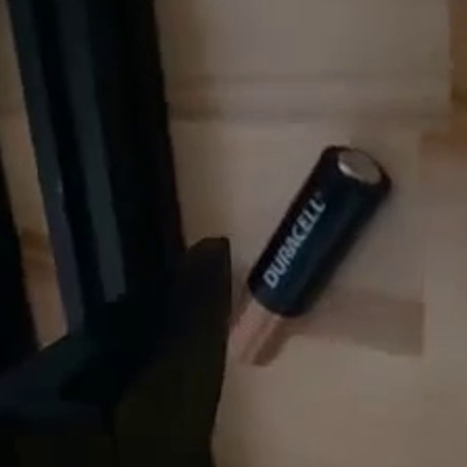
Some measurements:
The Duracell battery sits 5 inches from the camera.
